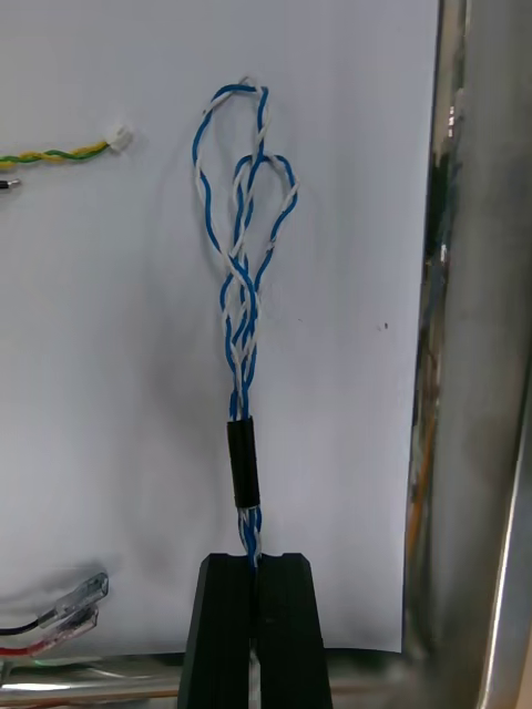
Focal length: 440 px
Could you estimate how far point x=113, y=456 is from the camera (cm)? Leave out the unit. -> 12.9
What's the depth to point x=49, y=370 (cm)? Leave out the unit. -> 12.0
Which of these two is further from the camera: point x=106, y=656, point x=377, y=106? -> point x=106, y=656
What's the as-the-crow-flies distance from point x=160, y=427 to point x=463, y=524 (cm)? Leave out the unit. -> 8.8
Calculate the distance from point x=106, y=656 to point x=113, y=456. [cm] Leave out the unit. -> 8.0
